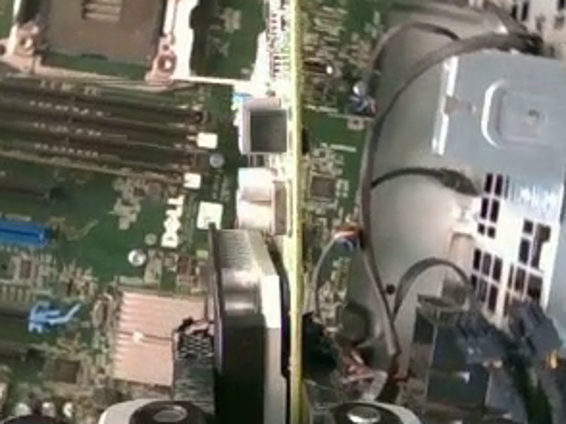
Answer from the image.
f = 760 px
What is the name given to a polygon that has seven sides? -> A heptagon
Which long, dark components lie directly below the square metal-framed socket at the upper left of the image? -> A row of memory slots
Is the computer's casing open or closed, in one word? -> Open
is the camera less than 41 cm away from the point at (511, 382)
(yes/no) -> Yes.
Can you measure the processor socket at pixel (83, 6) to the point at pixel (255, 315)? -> Just about 27 cm.
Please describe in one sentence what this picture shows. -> The picture shows a close view of the inside of a computer, with green circuit boards, memory slots, dark cables and a silver metal casing, and parts of a gripper at the bottom edge.
